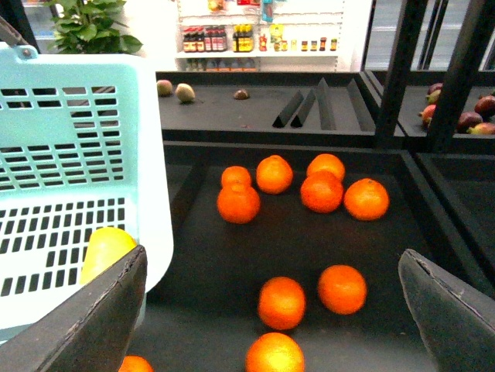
Input: side-to-side offset of the basket at (83, 164) from fingertips
(A) 23 cm right
(B) 23 cm left
Output: B
Input: How much more must the gripper move forward for its fingers to be level with the basket at (83, 164)?
(A) 7 cm
(B) 62 cm
(C) 29 cm
(D) 14 cm
Output: C
